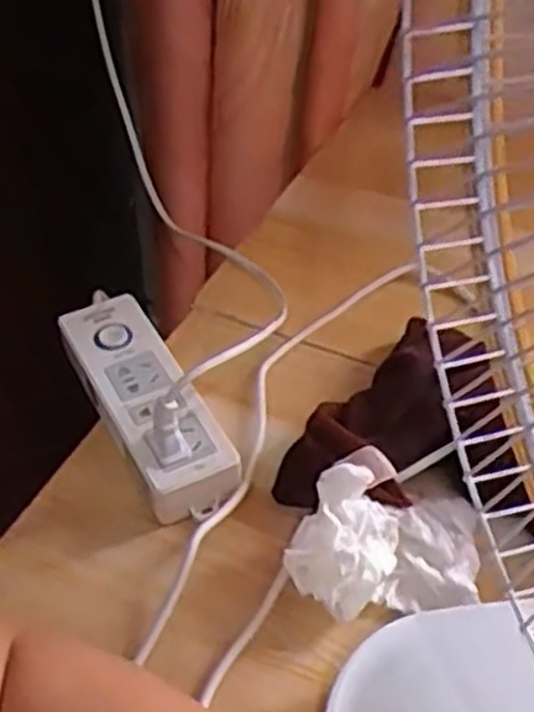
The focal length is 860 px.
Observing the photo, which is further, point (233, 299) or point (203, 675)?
point (233, 299)

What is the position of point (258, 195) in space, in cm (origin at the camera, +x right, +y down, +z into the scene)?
(-0.8, -14.3, 80.9)

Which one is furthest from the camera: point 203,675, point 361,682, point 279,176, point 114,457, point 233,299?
point 279,176

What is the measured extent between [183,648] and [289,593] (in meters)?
0.063

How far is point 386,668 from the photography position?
0.382 meters

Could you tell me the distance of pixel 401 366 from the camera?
0.530 metres

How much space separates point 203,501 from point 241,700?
4.58 inches

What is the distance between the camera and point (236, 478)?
0.486m

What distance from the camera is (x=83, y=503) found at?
1.640 ft

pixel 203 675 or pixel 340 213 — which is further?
pixel 340 213

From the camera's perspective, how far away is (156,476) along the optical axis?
478mm

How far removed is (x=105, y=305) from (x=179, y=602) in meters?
0.219

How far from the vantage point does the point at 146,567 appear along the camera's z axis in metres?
0.472

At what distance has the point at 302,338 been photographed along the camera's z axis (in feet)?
1.972

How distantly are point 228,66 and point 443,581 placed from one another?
0.439 meters

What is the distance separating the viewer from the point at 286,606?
0.443 m

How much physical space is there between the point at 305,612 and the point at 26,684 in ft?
0.547

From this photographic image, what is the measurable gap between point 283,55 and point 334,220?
138mm

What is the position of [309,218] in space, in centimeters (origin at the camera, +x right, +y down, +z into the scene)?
(3.2, -10.4, 68.6)

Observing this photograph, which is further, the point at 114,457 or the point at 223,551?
the point at 114,457

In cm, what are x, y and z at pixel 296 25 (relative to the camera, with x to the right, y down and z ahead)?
(2.1, -24.5, 68.9)

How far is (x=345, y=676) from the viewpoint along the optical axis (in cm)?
38.3

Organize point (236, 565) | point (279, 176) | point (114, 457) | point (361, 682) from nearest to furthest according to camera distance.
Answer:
point (361, 682) → point (236, 565) → point (114, 457) → point (279, 176)
